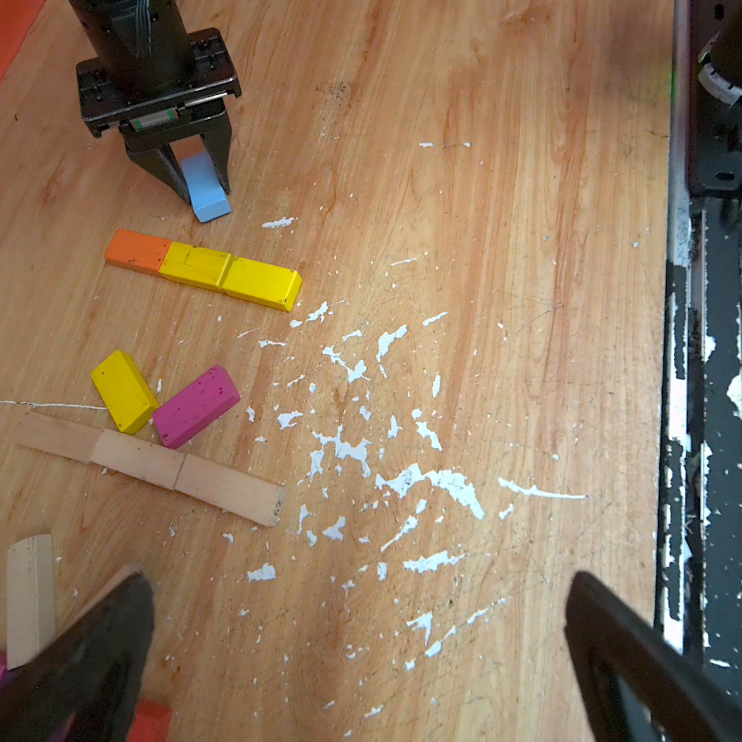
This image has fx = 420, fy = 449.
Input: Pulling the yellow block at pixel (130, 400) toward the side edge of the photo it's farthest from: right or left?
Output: right
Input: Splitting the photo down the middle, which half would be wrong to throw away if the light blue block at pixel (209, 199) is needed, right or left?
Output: left
